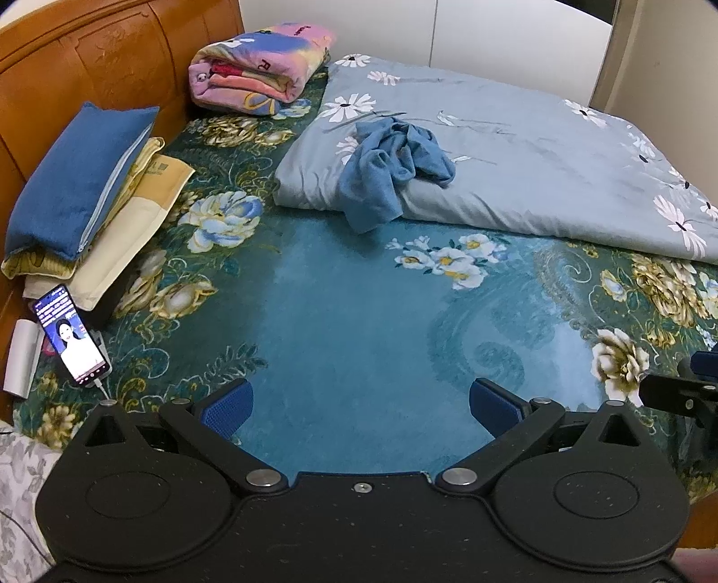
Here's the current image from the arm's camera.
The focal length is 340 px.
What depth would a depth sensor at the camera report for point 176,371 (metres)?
0.461 metres

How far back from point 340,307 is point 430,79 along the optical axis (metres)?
0.586 metres

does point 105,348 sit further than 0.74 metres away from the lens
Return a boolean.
false

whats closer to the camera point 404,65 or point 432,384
point 432,384

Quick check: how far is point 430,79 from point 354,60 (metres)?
0.366 metres

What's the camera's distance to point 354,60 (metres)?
1.215 metres

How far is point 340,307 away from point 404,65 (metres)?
1.299 metres

